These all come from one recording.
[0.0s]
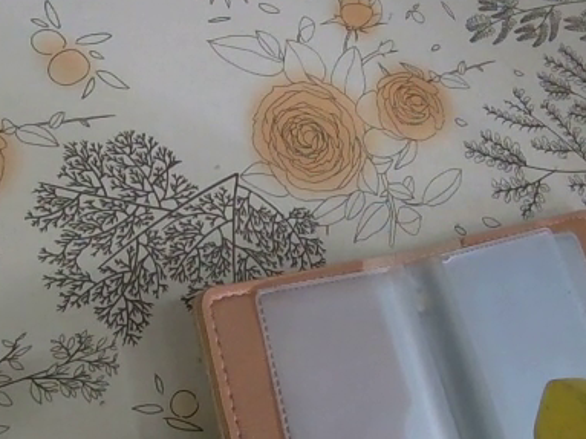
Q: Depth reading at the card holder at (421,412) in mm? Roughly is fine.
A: 177 mm
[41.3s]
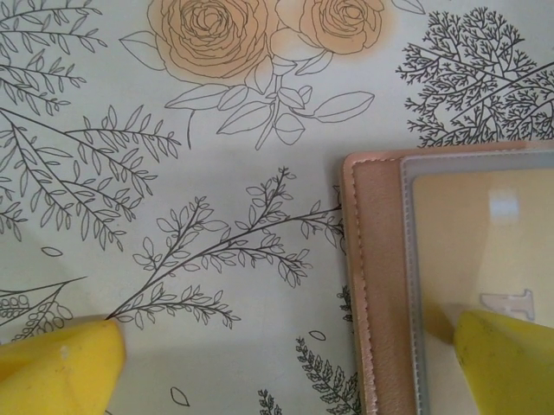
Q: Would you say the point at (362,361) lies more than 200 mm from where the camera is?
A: No
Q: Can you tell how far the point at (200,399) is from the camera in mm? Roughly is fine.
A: 95 mm
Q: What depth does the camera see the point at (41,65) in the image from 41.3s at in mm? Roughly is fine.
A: 99 mm
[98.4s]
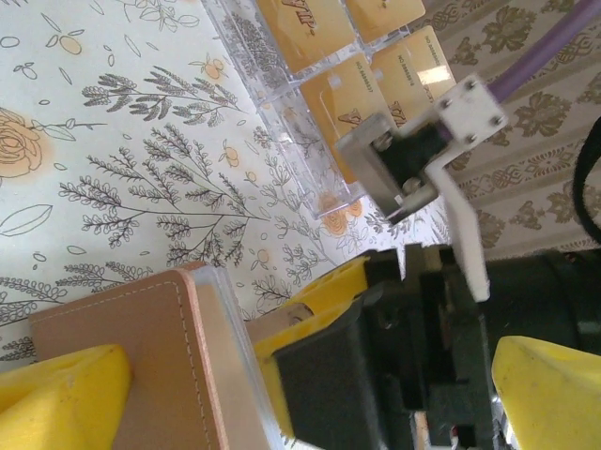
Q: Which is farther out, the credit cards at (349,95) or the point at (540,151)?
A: The point at (540,151)
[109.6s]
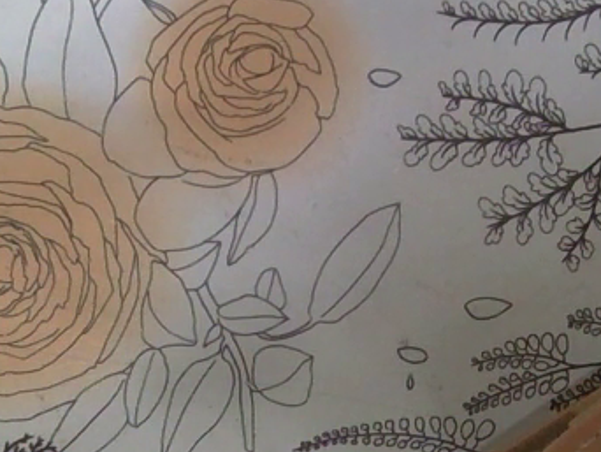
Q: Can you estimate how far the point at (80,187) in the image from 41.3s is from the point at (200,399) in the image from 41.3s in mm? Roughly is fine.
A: 70 mm
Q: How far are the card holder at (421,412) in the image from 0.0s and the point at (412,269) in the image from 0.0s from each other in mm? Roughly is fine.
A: 41 mm
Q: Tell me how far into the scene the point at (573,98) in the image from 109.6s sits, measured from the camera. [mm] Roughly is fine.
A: 104 mm
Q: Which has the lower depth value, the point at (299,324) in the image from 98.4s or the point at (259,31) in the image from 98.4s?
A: The point at (299,324) in the image from 98.4s
